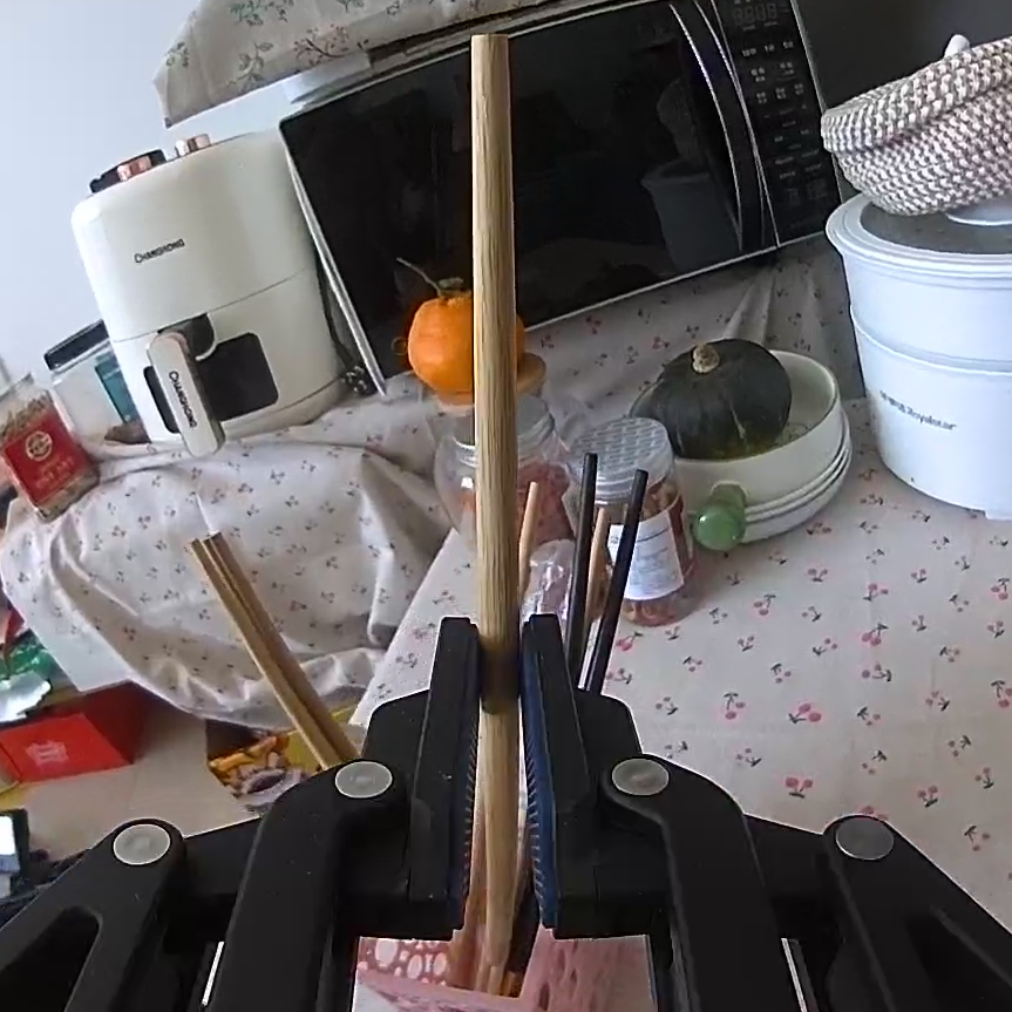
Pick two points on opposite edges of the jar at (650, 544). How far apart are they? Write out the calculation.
Real size ≈ 12.9 cm
Endpoints: (612, 420), (674, 620)
Size in the image = √((674 - 612)² + (620 - 420)²) = 209 px
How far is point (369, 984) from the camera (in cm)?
19.0
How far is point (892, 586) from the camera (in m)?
0.386
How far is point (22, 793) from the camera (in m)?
0.893
